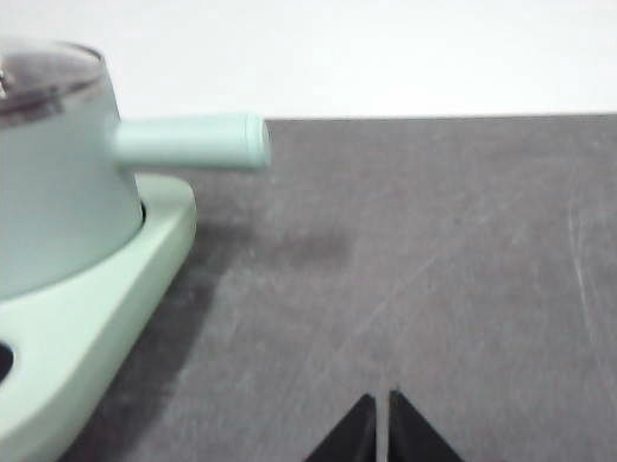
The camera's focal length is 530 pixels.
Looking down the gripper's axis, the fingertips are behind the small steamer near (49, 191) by one hundred fifty-three millimetres.
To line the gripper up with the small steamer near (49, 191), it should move one hundred fifty-nine millimetres left and twenty millimetres up.
